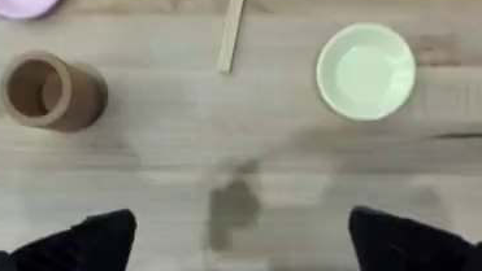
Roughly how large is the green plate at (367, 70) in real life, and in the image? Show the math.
Real span ≈ 7.8 cm
Opposite edges: (317, 71), (415, 71)
Apparent span = 415 - 317 = 98 px
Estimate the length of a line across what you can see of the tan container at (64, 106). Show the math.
Real span ≈ 5.2 cm
Opposite edges: (40, 127), (64, 62)
Apparent span = √((64 - 40)² + (127 - 62)²) = 69 px
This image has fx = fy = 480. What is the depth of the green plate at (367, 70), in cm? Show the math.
Distance from the camera = focal length × real span / apparent span = 480 × 7.8 / 98 = 38.2 cm
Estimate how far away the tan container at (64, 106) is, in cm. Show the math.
Distance from the camera = focal length × real span / apparent span = 480 × 5.2 / 69 = 36.2 cm
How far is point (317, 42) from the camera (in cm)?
40.1
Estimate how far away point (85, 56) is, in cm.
41.5
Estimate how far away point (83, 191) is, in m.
0.419
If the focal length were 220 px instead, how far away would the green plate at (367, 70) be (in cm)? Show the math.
Distance from the camera = focal length × real span / apparent span = 220 × 7.8 / 98 = 17.5 cm
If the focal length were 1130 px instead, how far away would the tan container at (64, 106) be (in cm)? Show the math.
Distance from the camera = focal length × real span / apparent span = 1130 × 5.2 / 69 = 85.2 cm
